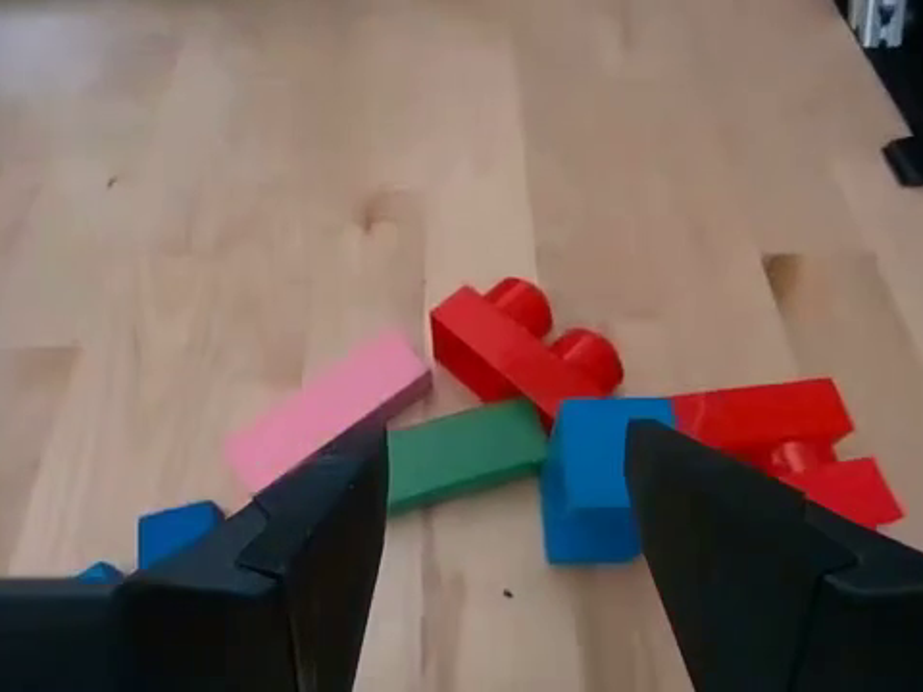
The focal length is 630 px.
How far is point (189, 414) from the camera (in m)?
0.23
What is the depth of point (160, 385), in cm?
24.0
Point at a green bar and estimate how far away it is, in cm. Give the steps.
Position in the image: (475, 448)
Opposite edges: (452, 416), (472, 491)
Size in pixels = √((472 − 452)² + (491 − 416)²) = 78 px
Real size ≈ 2.5 cm
Depth = focal length × real size / size in pixels = 630 × 2.5 / 78 = 20.2 cm
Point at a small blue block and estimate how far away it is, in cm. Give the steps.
Position in the image: (174, 527)
Opposite edges: (138, 544), (215, 506)
Size in pixels = √((215 − 138)² + (544 − 506)²) = 86 px
Real size ≈ 2.6 cm
Depth = focal length × real size / size in pixels = 630 × 2.6 / 86 = 19.0 cm
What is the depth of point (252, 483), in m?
0.20
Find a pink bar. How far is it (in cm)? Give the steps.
Position in the image: (377, 381)
Opposite edges: (239, 473), (416, 355)
Size in pixels = √((416 − 239)² + (473 − 355)²) = 213 px
Real size ≈ 7.3 cm
Depth = focal length × real size / size in pixels = 630 × 7.3 / 213 = 21.6 cm
